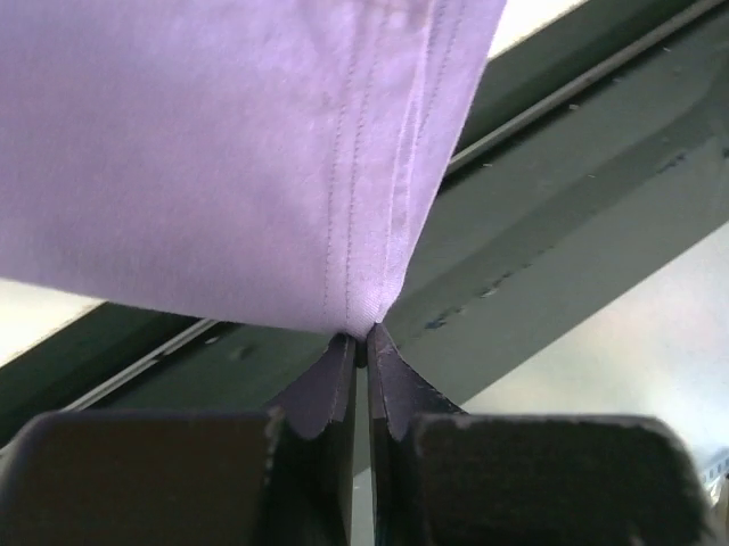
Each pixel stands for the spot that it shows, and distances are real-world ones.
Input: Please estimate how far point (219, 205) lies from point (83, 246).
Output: Between point (219, 205) and point (83, 246), the distance is 4.8 cm.
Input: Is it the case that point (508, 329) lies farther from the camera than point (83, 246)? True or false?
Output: True
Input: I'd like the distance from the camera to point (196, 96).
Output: The picture puts point (196, 96) at a depth of 13.3 cm.
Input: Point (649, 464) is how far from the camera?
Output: From the viewpoint of this photo, point (649, 464) is 3.2 cm away.
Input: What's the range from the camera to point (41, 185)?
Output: From where the picture was taken, point (41, 185) is about 14.1 cm away.
